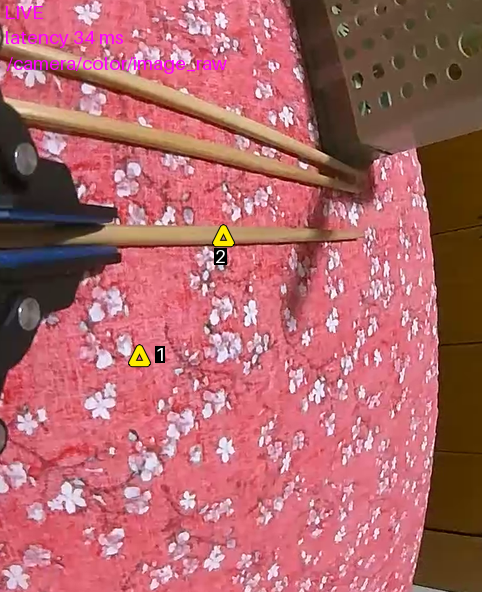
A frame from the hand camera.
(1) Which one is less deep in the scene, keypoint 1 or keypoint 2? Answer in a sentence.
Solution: Pretty sure it's keypoint 1.
